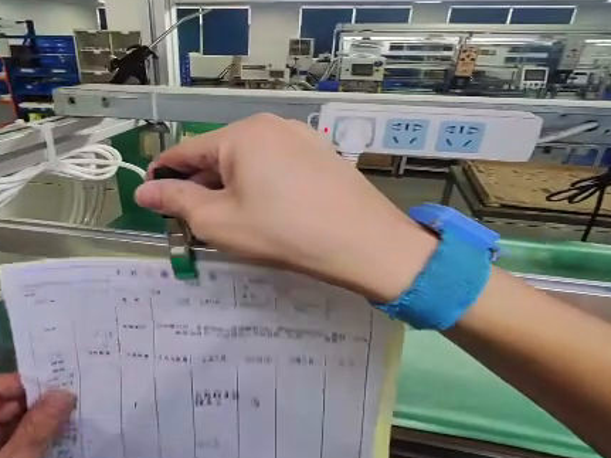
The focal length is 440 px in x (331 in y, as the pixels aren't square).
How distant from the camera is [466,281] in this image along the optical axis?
14.8 centimetres

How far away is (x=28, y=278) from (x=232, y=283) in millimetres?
114

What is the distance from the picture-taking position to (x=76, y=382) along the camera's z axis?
0.28 metres

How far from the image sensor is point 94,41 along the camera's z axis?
3.93m

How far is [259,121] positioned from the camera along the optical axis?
0.557 feet

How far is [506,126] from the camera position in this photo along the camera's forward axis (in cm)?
35.2

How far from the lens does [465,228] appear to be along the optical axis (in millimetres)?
167

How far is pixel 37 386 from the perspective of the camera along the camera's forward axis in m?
0.27

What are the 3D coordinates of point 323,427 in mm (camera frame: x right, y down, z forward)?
(8, 153, 295)

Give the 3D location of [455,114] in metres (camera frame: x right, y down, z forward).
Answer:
(0.120, -0.125, 0.360)

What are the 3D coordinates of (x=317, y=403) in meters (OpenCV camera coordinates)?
(0.005, 0.132, 0.287)

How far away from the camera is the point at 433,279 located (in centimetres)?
14.8

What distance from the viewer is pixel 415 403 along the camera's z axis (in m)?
0.37
